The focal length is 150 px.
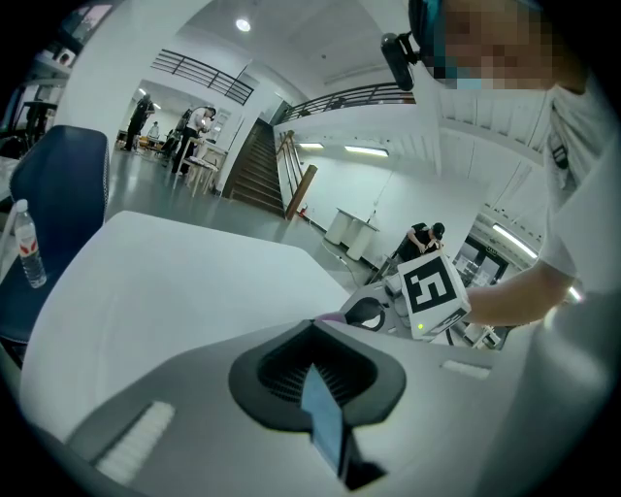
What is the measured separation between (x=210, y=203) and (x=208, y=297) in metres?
1.988

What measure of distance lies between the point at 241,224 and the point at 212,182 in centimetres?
157.0

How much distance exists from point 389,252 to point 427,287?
10.088 ft

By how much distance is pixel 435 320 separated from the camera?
11.2cm

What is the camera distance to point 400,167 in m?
2.798

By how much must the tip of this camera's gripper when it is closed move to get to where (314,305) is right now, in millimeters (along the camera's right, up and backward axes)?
(2, -80, -209)

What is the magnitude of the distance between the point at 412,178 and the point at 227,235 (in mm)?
3595

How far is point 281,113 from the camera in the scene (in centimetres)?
511.4

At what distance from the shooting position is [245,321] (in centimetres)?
19.7

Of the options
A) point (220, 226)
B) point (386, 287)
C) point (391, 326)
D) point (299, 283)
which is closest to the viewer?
point (391, 326)

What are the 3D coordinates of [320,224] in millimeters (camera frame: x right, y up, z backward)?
(294, 633, -4162)

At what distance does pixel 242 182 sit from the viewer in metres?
2.621

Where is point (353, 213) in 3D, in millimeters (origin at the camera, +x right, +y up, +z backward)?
(1070, 834, -3498)

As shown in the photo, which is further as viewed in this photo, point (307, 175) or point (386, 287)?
point (307, 175)

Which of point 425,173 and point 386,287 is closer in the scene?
point 386,287

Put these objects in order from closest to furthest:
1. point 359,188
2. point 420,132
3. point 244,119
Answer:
point 420,132, point 244,119, point 359,188

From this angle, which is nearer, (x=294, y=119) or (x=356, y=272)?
(x=356, y=272)

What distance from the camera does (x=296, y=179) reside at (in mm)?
3263

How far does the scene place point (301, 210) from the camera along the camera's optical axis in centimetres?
472.6

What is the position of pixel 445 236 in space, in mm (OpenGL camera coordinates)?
(2500, 191, -2134)

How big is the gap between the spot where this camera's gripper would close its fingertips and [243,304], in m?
0.173

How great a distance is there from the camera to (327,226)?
3.995 metres

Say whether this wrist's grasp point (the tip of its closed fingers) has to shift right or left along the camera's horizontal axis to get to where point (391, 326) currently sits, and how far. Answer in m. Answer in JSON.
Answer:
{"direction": "right", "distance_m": 0.102}

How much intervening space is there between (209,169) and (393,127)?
301.6cm

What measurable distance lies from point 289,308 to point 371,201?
3.490 metres

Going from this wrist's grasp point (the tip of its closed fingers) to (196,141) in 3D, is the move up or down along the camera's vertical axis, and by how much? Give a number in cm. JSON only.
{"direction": "up", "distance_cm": 141.6}

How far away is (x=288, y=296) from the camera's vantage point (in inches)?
11.94
